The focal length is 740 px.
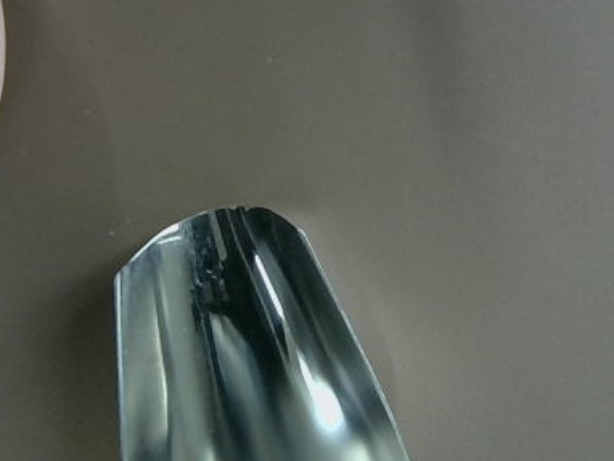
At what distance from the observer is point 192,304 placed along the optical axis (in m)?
0.26

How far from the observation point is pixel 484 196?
0.27m

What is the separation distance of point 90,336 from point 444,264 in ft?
0.45

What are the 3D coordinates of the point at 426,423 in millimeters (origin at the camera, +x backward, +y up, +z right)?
(-284, -72, 45)

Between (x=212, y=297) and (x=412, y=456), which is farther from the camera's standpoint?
(x=412, y=456)

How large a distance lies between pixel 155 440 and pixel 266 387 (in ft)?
0.14

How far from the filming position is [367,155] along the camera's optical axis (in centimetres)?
26.9

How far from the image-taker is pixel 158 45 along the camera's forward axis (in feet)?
0.89

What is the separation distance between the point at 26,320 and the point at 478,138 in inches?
7.28

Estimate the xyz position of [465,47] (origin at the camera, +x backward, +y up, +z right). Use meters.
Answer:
(-0.260, 0.065, 0.056)

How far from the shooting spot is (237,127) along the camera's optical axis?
0.894ft

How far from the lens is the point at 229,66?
0.883 ft

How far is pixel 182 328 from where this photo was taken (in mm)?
262

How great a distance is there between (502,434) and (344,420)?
65 mm

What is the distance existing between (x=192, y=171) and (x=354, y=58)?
0.07 meters

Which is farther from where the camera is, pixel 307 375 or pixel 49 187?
pixel 49 187

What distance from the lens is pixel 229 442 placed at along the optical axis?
26.2 centimetres

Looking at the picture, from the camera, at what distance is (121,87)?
10.80 inches

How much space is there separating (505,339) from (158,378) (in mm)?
125

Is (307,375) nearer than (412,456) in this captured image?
Yes

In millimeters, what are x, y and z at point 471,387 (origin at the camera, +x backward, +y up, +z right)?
(-280, -58, 61)
